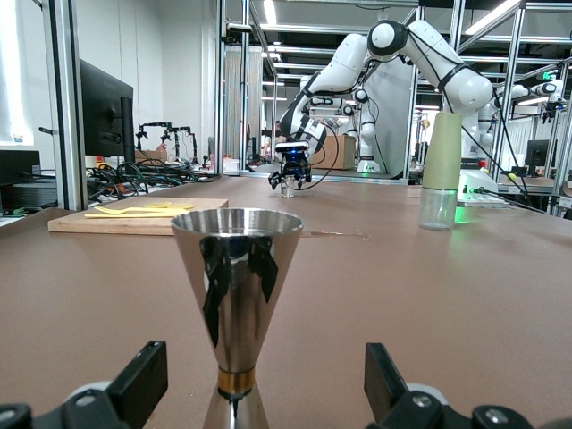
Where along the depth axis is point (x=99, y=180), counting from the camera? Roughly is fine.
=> About 111 centimeters.
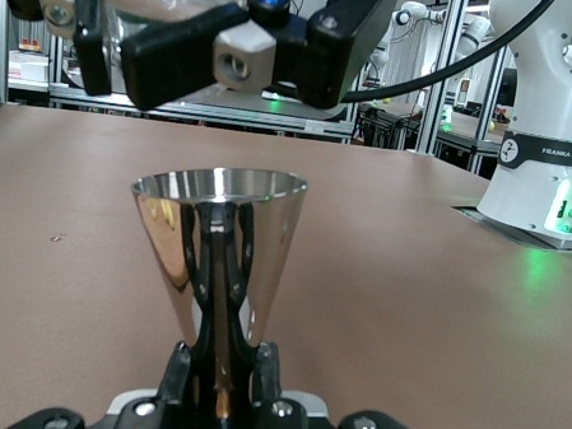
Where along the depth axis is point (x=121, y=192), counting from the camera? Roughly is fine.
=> About 65 centimeters.
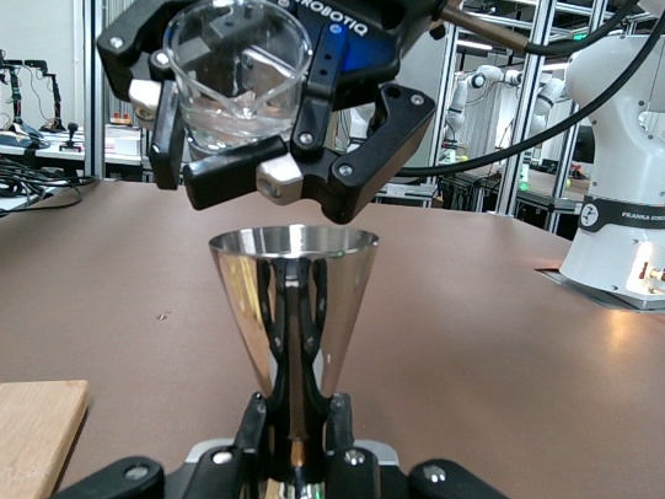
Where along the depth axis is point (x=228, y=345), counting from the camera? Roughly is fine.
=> About 45 centimeters.
